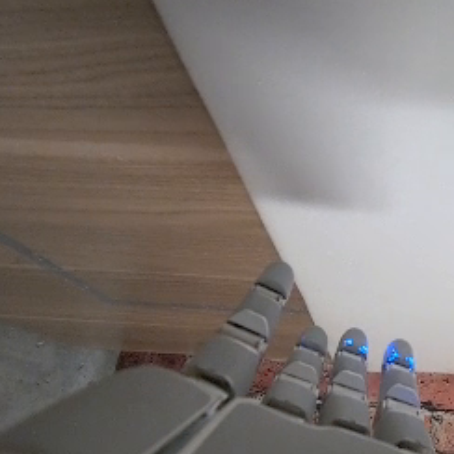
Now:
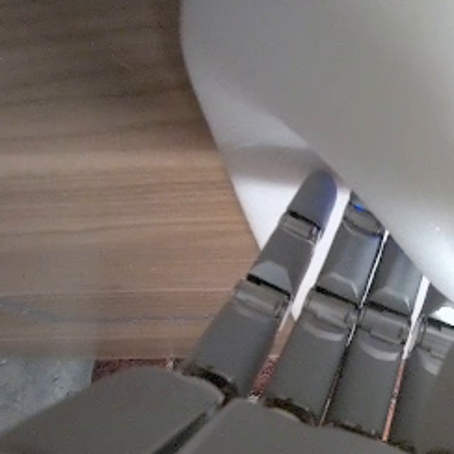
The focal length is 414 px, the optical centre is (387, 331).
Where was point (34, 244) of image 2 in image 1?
[116, 221]
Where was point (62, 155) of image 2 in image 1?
[167, 146]
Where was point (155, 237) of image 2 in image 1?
[214, 221]
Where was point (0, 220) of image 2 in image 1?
[100, 196]
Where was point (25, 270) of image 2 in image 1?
[98, 246]
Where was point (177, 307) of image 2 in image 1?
[212, 295]
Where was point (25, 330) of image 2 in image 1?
[72, 309]
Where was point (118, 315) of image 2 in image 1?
[159, 299]
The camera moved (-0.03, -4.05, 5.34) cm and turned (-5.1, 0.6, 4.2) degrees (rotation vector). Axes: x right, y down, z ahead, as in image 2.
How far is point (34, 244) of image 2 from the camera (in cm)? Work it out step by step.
Same point in image 1: (116, 221)
Lens distortion: small, but non-square pixels can throw off triangulation
Estimated depth ≈ 25.2 cm
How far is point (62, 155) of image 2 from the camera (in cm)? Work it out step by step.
Same point in image 1: (167, 146)
Lens distortion: small, but non-square pixels can throw off triangulation
Estimated depth ≈ 17.0 cm
